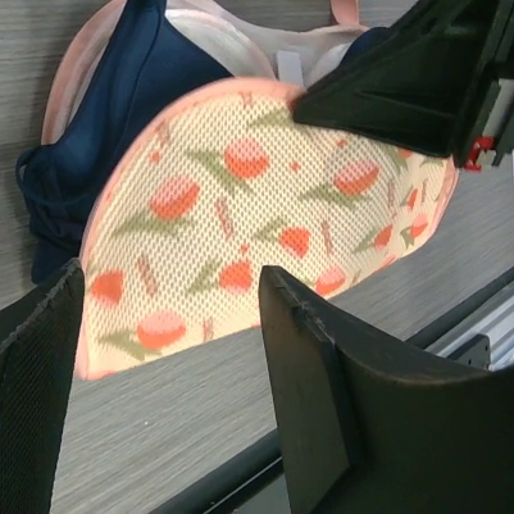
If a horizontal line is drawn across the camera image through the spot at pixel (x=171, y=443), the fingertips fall above it.
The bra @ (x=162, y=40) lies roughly 5.3 inches from the fingertips.
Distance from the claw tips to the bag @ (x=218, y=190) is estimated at 4.5 inches.
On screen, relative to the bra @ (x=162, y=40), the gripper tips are lower.
